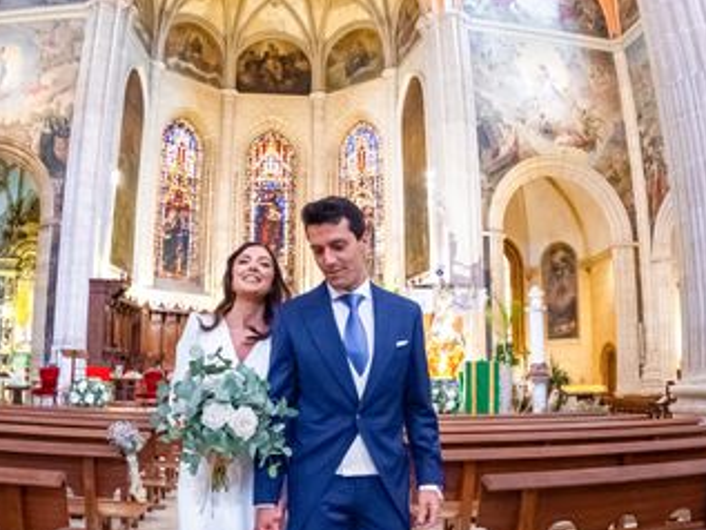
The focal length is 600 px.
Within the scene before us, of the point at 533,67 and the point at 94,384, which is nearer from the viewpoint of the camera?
the point at 94,384

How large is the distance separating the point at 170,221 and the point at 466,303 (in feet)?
36.0

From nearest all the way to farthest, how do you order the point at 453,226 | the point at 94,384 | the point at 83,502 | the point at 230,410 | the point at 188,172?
the point at 230,410
the point at 83,502
the point at 94,384
the point at 453,226
the point at 188,172

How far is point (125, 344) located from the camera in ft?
50.8

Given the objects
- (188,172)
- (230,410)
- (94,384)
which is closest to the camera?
(230,410)

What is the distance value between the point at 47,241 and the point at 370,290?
14.6 m

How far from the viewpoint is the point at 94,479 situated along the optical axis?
2.74 m

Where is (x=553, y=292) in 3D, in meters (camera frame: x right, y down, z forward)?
(6.66, 1.07, 21.78)

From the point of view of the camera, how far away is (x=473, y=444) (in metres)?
3.92

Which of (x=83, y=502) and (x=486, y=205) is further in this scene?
(x=486, y=205)

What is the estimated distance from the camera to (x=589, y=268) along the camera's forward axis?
67.9 feet

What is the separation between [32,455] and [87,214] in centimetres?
1254

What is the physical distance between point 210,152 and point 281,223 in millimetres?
3711

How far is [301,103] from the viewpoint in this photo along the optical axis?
77.2 ft

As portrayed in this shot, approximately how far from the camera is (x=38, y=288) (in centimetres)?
1412

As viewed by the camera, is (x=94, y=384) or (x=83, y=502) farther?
(x=94, y=384)

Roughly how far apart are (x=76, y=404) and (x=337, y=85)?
17497 millimetres

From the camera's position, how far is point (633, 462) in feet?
11.4

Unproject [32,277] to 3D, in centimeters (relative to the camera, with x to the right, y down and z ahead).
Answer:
(-1186, 45, 2063)

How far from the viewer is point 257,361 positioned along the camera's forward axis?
1.93m

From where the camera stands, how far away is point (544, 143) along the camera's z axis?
57.3 feet

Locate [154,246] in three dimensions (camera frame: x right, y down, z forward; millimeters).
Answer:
(-6713, -605, 19418)

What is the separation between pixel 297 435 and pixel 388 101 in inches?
812
